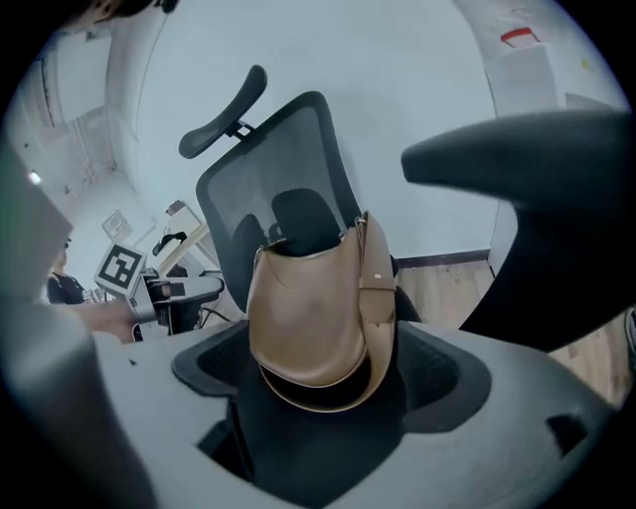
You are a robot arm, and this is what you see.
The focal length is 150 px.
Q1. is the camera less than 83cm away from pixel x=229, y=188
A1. yep

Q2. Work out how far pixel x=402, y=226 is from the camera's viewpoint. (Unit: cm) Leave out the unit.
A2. 62.3

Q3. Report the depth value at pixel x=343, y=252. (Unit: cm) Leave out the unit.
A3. 22.9

